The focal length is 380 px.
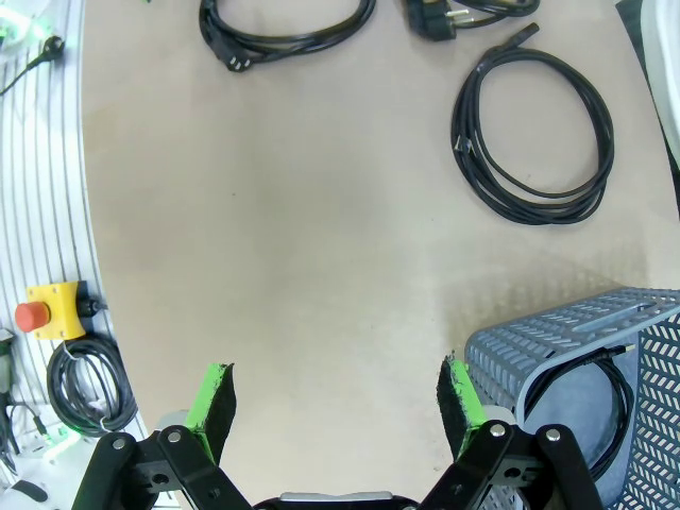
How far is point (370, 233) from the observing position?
1.006 ft

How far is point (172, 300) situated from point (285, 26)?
26.0 centimetres

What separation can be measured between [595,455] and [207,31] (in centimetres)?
57.8

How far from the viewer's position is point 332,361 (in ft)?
1.02

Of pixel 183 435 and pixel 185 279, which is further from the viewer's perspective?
pixel 185 279

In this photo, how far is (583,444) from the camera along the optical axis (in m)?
0.32

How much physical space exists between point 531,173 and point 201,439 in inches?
12.70

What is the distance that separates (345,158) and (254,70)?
0.11 metres

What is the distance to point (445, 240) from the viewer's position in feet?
1.01

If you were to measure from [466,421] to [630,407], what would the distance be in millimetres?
350

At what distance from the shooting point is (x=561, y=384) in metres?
0.31

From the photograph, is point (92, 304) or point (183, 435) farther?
point (92, 304)

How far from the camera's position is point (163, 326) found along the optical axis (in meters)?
0.31

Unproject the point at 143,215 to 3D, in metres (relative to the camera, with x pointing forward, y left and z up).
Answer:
(0.303, 0.170, 0.041)

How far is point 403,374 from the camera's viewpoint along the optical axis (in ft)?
1.03

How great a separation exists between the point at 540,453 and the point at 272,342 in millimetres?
255

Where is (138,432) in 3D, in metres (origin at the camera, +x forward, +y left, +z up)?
(0.448, 0.279, -0.236)

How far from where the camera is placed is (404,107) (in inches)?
11.84

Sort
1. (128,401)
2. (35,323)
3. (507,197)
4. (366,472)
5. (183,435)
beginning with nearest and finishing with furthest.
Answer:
(183,435)
(507,197)
(366,472)
(35,323)
(128,401)

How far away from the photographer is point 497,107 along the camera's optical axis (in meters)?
0.30

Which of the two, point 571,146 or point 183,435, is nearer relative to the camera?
point 183,435

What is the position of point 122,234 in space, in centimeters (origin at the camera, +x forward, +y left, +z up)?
(30.4, 19.2, 2.5)

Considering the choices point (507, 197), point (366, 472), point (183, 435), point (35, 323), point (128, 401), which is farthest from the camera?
point (128, 401)
